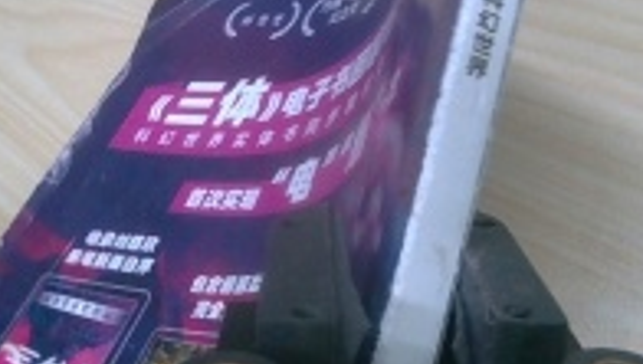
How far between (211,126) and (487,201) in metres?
0.083

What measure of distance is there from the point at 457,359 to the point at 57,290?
0.146 m

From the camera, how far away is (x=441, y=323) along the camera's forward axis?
0.081 metres

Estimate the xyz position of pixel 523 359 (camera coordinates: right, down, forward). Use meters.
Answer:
(0.021, 0.018, 0.072)

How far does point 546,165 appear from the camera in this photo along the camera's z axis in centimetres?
18.1

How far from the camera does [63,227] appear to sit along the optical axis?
21.0 centimetres

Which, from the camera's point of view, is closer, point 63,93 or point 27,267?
point 27,267

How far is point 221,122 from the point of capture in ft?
0.689

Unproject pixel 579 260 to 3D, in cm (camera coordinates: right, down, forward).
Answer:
(5.9, 1.8, 16.3)

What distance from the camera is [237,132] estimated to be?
0.205m

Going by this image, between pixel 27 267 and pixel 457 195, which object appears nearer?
pixel 457 195

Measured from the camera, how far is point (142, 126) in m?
0.221

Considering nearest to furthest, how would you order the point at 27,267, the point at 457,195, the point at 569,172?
1. the point at 457,195
2. the point at 569,172
3. the point at 27,267

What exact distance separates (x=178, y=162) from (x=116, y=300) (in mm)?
44

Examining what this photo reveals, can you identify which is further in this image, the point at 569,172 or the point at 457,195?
the point at 569,172

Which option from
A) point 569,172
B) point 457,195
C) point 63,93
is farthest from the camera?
point 63,93

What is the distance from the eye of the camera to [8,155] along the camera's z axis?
25.6 centimetres

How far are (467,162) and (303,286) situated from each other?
0.024 metres

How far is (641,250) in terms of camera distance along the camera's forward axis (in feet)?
0.524

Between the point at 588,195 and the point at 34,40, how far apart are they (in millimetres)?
224

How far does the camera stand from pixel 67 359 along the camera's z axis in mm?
183

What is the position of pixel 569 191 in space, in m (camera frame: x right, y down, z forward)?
(0.060, 0.003, 0.174)

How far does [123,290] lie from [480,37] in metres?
0.134
